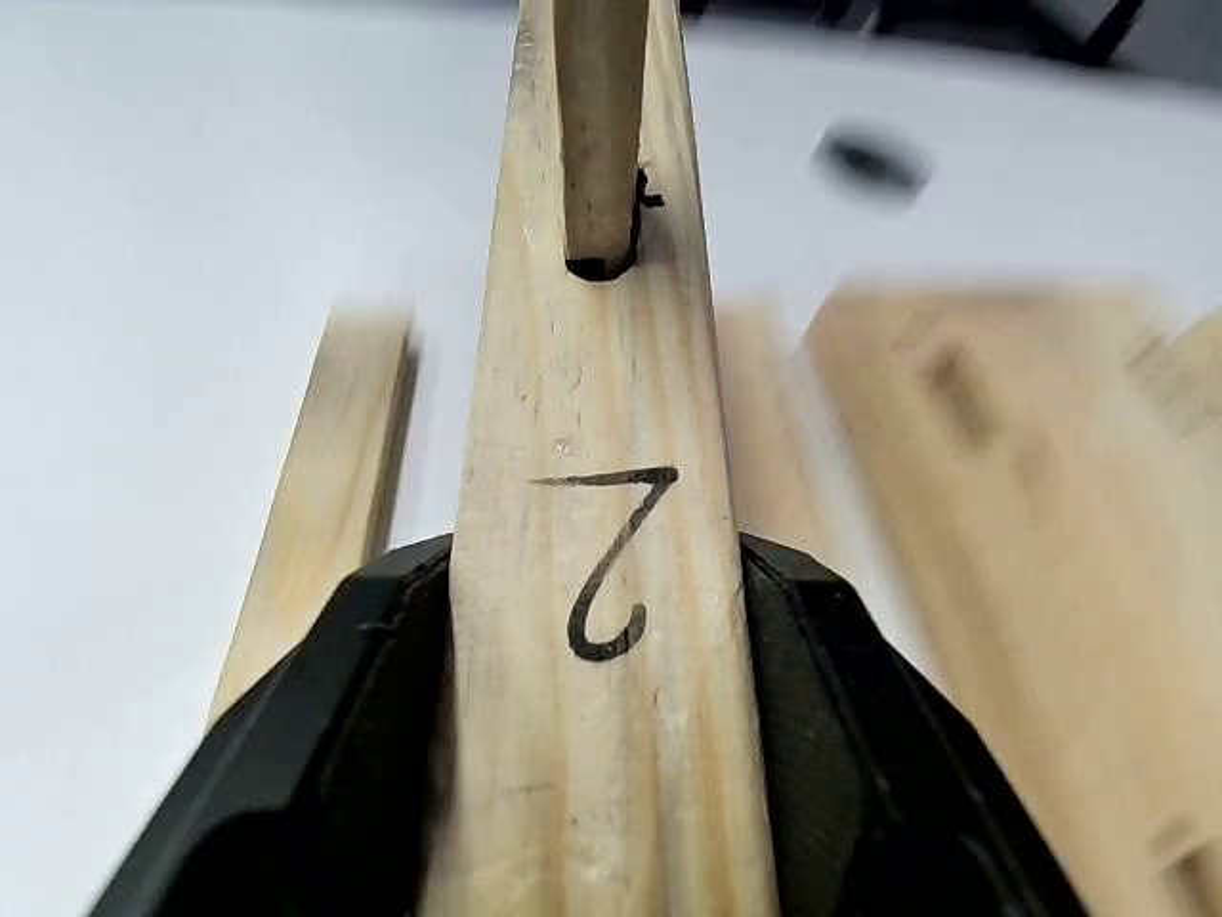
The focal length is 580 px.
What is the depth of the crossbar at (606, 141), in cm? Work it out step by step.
Physical size ≈ 1.1 cm
Edge pixels: (562, 141), (638, 141)
Size in pixels = 638 - 562 = 76 px
Distance = focal length × physical size / size in pixels = 580 × 1.1 / 76 = 8.4 cm
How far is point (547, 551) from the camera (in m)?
0.080
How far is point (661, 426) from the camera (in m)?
0.088
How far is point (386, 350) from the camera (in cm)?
20.7
